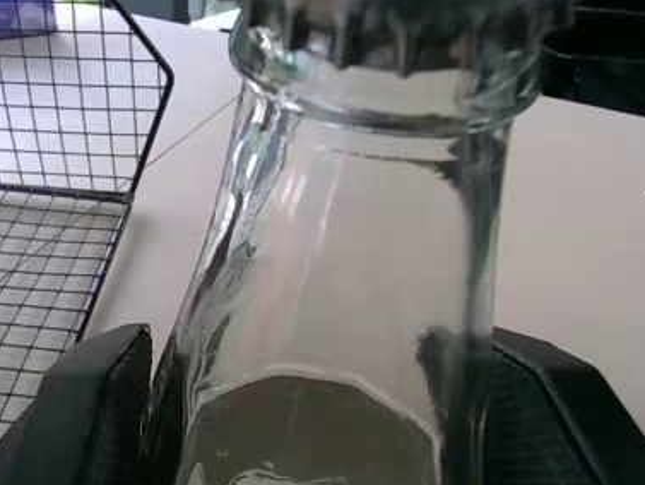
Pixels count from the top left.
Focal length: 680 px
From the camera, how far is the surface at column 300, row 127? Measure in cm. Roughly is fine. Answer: 7cm
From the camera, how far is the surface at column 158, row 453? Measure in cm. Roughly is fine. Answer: 8cm
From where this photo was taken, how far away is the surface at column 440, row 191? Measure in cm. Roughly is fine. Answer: 7cm
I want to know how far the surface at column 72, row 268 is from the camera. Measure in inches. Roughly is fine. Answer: 11in
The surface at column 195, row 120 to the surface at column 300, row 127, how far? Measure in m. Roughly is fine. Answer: 0.37m
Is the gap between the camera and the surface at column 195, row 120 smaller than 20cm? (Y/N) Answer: N
